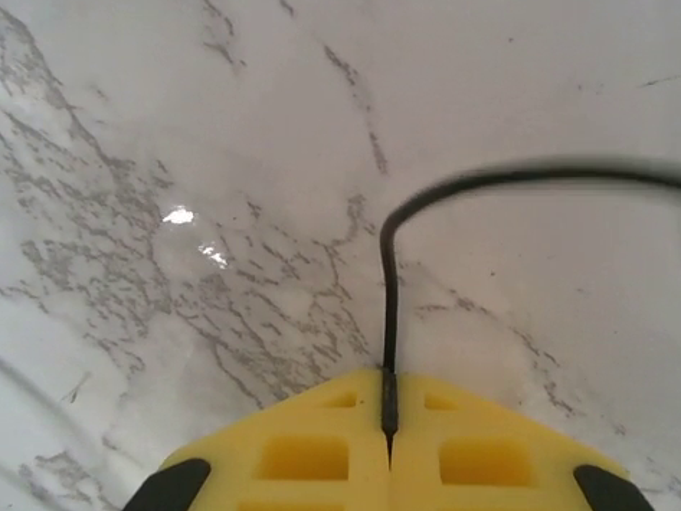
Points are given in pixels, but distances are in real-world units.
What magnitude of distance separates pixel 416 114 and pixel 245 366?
0.05m

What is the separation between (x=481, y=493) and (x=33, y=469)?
0.09 m

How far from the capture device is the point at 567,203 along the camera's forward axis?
0.08m

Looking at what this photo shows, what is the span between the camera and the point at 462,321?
8.7cm

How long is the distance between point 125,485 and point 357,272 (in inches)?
2.33

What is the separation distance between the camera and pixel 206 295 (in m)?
0.09

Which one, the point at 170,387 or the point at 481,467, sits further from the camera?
the point at 170,387

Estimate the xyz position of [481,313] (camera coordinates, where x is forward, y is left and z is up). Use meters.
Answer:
(0.087, -0.022, -0.009)

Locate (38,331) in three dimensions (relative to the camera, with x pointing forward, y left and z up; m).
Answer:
(0.099, 0.051, -0.013)

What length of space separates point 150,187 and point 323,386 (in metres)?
0.04

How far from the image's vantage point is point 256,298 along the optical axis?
9.1 centimetres

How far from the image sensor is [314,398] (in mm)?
81

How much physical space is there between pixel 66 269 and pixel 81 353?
0.01 metres

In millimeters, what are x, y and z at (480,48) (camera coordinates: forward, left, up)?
(75, -19, 29)

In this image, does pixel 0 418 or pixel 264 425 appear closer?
pixel 264 425

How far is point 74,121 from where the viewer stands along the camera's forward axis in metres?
0.09

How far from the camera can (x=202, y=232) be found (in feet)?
0.29

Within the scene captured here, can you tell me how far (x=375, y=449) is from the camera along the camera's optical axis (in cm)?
6.8

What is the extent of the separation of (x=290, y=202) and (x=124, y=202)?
0.03 meters

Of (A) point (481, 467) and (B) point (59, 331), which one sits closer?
(A) point (481, 467)

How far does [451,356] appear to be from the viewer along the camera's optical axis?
8.9cm
